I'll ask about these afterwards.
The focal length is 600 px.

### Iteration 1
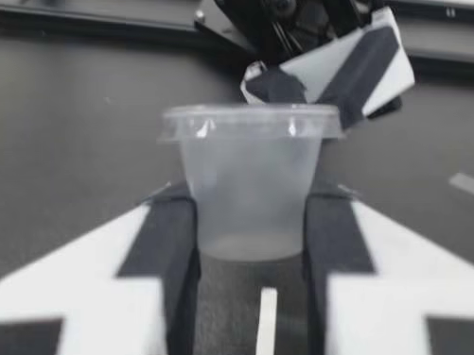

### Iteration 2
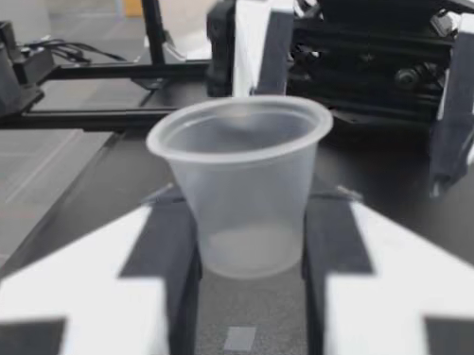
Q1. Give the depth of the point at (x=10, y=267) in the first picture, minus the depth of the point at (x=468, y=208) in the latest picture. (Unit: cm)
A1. -15.5 centimetres

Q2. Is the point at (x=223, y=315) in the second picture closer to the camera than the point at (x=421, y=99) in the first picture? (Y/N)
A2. Y

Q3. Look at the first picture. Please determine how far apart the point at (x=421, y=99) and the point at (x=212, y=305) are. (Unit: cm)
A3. 34.9 centimetres

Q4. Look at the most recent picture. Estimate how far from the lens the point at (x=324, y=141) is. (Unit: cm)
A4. 64.2 centimetres

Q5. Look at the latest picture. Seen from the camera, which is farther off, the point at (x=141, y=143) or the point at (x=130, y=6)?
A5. The point at (x=130, y=6)

